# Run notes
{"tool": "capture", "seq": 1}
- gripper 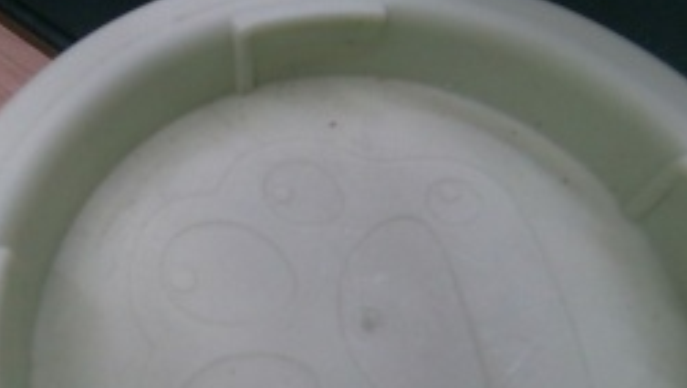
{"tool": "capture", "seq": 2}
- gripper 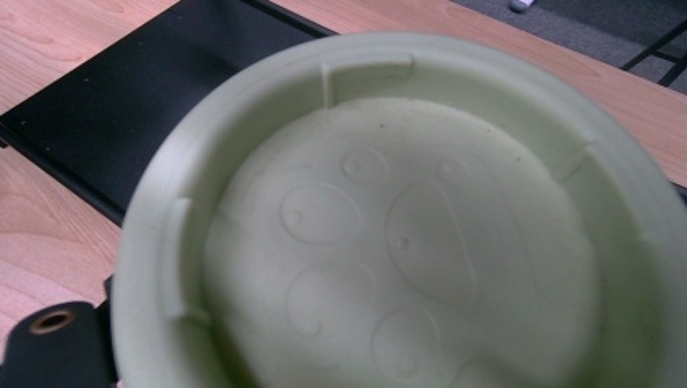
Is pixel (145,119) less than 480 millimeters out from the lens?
yep
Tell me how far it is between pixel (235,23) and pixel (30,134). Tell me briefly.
About 158 millimeters.
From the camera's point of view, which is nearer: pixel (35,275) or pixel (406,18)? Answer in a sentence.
Pixel (35,275) is closer to the camera.
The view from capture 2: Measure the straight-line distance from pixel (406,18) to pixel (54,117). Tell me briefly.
Estimated: 278 millimeters.
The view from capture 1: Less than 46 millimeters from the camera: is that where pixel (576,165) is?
nope
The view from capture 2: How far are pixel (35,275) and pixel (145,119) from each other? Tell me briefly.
Best guess: 106 millimeters.
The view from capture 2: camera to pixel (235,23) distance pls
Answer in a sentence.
I'd estimate 275 millimeters.
